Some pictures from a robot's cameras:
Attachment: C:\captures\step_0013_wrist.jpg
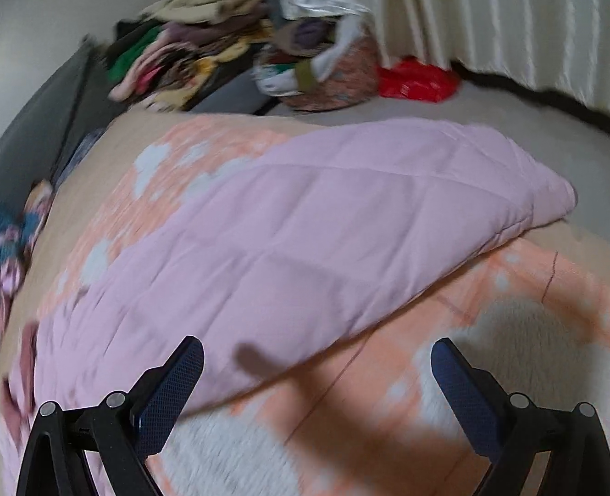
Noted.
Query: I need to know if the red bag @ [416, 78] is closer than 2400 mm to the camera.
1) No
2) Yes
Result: 2) Yes
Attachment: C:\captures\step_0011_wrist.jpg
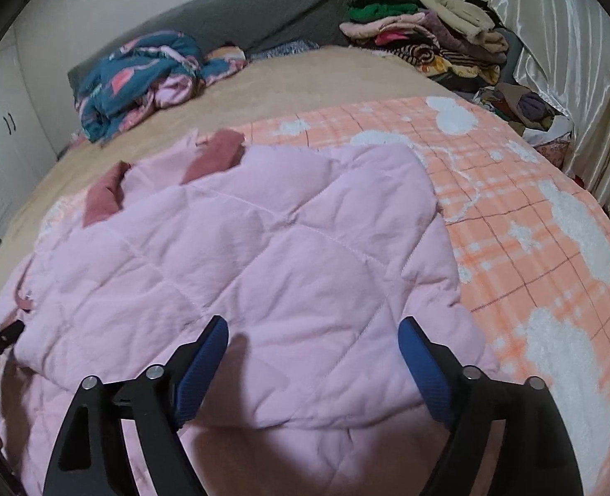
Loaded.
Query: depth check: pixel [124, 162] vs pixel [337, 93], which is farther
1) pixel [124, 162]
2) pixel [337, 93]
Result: 2) pixel [337, 93]
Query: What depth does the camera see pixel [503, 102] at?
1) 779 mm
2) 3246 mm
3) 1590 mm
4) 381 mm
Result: 1) 779 mm
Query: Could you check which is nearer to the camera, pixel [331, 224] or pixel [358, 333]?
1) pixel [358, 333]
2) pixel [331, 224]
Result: 1) pixel [358, 333]
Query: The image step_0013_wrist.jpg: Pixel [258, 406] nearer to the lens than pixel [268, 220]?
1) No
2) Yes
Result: 2) Yes
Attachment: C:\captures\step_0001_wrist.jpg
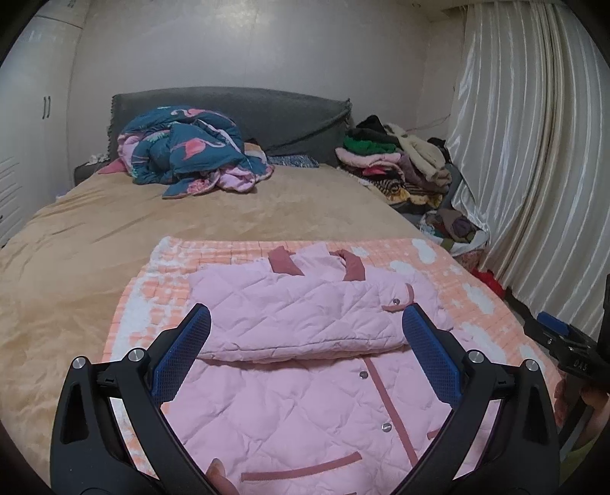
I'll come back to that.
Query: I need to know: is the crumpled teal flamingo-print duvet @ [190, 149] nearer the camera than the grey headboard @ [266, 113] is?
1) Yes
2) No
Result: 1) Yes
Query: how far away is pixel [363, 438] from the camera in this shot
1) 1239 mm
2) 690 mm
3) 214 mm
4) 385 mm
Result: 3) 214 mm
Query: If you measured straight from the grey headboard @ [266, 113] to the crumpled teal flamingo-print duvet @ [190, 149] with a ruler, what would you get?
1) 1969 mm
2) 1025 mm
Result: 2) 1025 mm
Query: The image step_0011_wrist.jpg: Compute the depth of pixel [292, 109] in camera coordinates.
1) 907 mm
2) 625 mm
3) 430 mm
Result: 3) 430 mm
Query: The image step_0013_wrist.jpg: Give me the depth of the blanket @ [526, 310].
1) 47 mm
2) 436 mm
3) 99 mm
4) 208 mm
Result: 3) 99 mm
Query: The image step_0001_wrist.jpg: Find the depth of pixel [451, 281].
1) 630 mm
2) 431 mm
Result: 1) 630 mm
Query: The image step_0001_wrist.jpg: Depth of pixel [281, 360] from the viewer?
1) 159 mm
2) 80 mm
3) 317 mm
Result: 3) 317 mm
